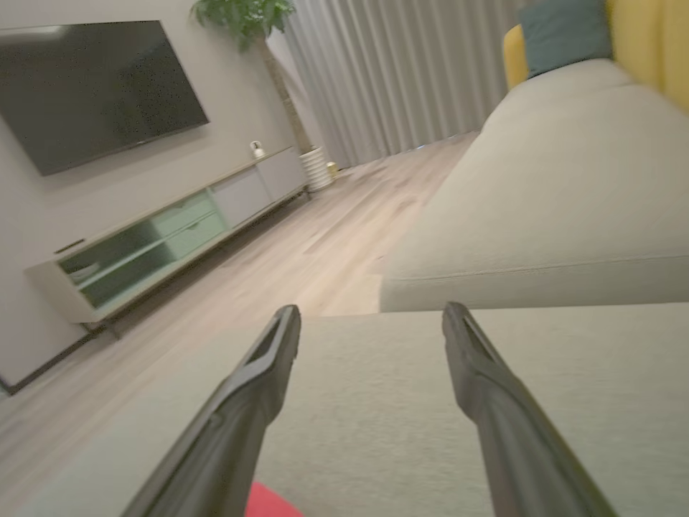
What's the camera-distance offset of the spot at (338, 252) beyond the spot at (617, 245) (m)? Number only.
=> 1.40
Can you tell how far the spot at (101, 215) is from the camera (m)? Number only.
=> 2.25
Which has the lower depth value, the spot at (608, 423) or the spot at (1, 19)?
=> spot at (608, 423)
Which of the two, the spot at (419, 187) or the spot at (265, 134), is further from the camera?
=> spot at (265, 134)
